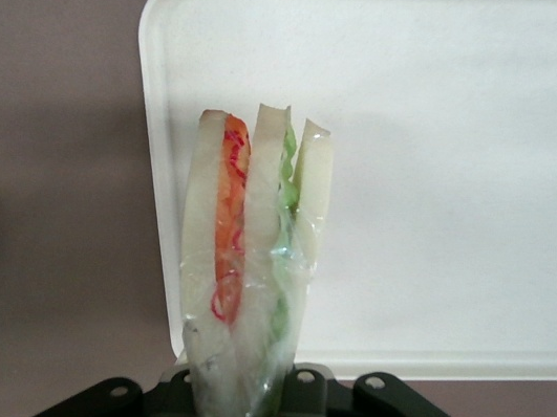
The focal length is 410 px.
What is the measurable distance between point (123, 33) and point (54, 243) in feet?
0.474

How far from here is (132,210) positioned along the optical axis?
26.3 centimetres

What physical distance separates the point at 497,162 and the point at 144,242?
0.231 m

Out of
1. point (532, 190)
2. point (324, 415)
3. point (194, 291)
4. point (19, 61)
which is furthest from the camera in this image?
point (532, 190)

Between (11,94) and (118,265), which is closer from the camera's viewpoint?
(11,94)

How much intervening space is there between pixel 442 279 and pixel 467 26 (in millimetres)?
160

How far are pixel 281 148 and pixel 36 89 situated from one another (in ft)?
0.536

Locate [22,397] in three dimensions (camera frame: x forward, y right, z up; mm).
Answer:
(324, -206, -152)

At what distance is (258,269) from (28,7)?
0.657 feet

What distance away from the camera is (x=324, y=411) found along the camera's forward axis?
0.099m

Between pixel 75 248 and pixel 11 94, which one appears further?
pixel 75 248

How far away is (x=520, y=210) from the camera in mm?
261

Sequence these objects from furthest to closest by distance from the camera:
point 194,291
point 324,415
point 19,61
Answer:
point 19,61, point 194,291, point 324,415

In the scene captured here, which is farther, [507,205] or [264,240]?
[507,205]

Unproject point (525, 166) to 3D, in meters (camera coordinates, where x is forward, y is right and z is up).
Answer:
(0.250, 0.153, 0.026)

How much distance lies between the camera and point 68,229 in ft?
0.879

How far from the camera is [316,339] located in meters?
0.299

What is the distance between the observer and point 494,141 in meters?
0.244

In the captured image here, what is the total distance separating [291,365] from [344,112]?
15.7 centimetres

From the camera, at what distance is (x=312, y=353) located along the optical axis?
30.4 centimetres

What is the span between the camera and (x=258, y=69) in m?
0.228

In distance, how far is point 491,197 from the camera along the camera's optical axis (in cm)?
25.8

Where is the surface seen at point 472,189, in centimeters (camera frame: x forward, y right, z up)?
(25.5, 12.3, 1.2)
